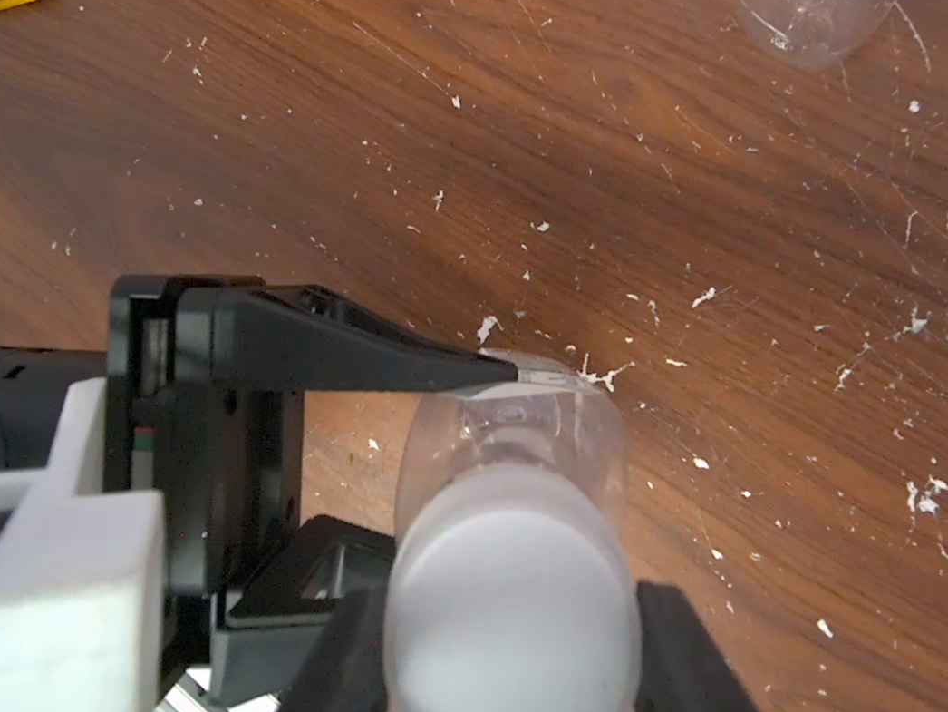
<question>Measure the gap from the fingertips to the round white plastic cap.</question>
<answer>1.3 cm</answer>
